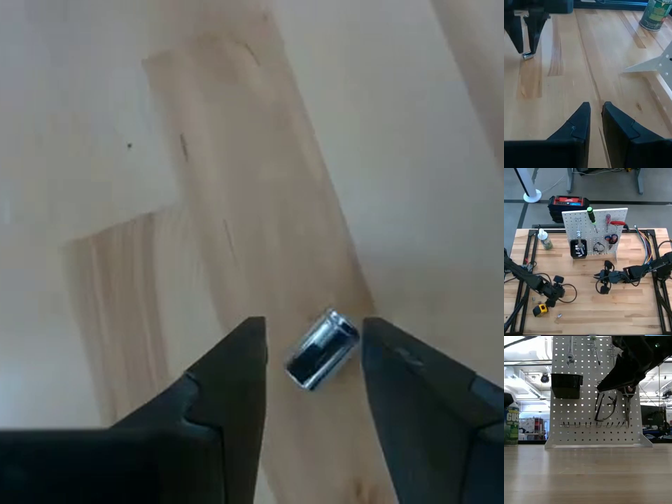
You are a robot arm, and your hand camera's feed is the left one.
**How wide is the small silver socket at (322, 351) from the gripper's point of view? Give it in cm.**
Approximately 1.2cm.

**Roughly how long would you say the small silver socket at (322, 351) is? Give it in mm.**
Approximately 21mm.

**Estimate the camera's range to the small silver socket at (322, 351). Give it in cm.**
Approximately 11.7cm.

